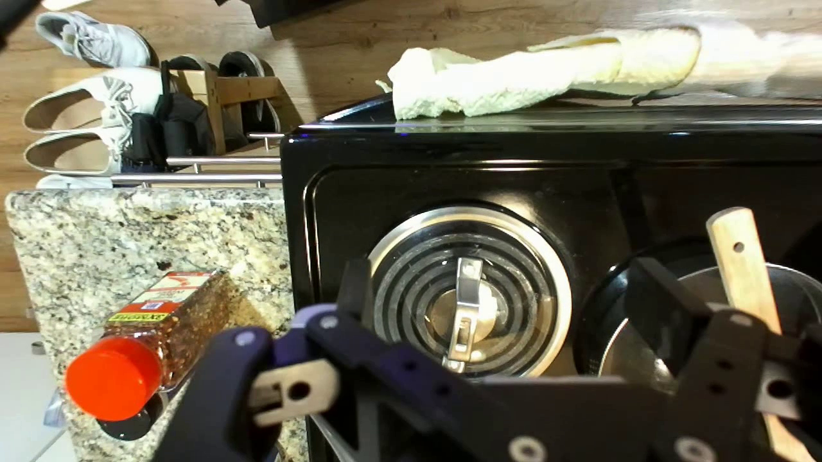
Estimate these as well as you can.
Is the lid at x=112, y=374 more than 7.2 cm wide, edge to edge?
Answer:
No
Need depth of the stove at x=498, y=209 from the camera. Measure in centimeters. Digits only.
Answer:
38
